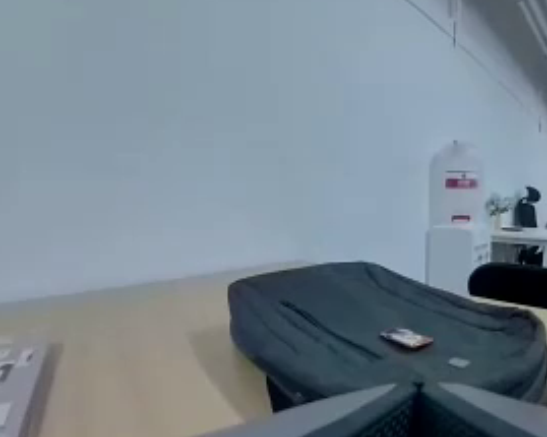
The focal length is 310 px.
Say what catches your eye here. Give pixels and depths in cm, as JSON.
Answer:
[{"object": "backpack", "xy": [379, 328], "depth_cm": 37.7}]

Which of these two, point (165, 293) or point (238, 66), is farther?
point (238, 66)

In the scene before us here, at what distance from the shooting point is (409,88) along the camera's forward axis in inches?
54.03

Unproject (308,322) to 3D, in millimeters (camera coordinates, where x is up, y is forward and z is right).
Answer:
(-133, 389, 39)

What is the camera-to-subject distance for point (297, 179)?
3.607 feet

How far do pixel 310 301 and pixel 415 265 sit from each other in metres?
1.230

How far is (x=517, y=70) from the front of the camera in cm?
216.8

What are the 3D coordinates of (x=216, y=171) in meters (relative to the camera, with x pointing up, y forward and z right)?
(0.135, 0.957, -0.167)

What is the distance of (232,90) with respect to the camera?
962 mm

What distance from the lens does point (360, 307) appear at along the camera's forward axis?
0.434 metres

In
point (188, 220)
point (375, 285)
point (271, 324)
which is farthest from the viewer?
point (188, 220)

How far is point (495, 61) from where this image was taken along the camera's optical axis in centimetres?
189.7

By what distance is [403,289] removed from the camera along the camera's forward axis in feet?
1.592

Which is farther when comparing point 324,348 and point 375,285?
point 375,285

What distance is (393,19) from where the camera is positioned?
4.215 ft

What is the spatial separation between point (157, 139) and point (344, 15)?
2.853ft

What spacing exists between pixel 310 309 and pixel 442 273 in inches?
51.19

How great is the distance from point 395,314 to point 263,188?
69.9 cm
